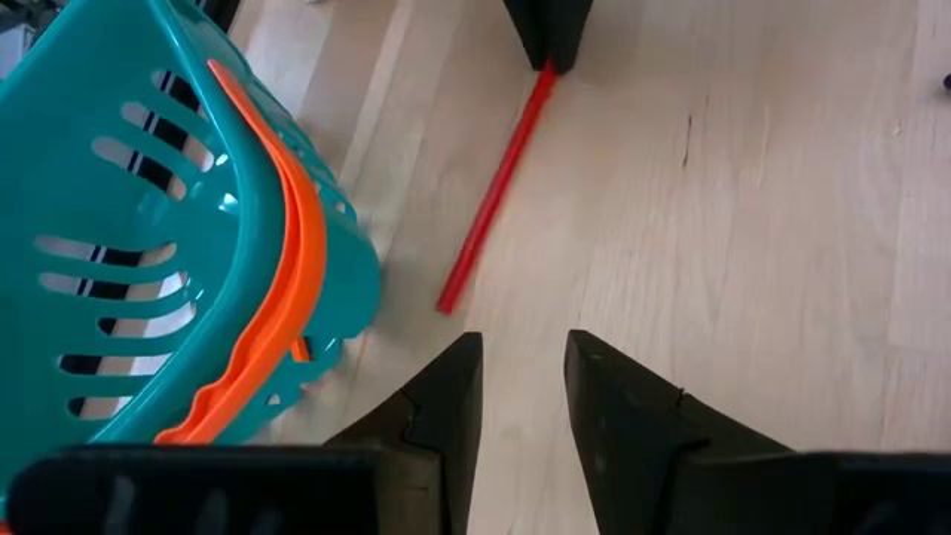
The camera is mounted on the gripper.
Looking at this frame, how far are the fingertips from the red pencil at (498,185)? 4.7 in
